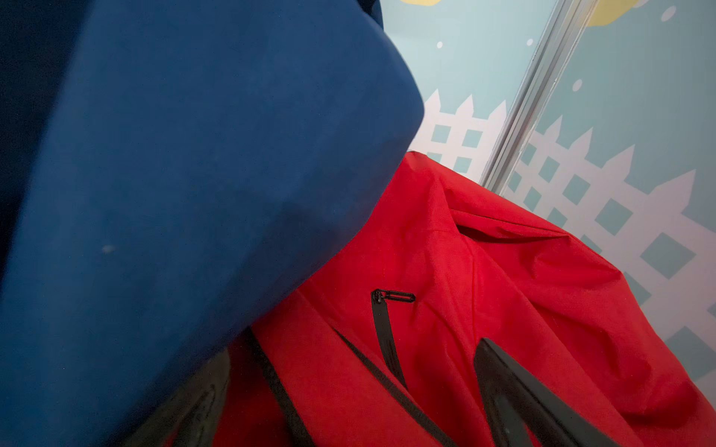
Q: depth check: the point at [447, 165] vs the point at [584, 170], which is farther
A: The point at [447, 165] sits farther back.
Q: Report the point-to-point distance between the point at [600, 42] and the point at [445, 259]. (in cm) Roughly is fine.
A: About 35cm apart.
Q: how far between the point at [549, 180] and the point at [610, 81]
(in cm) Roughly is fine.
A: About 13cm.
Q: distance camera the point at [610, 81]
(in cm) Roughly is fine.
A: Approximately 30cm.
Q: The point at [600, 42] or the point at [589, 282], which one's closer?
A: Closer: the point at [589, 282]
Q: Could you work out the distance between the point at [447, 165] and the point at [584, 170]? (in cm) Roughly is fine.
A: Looks like 22cm.
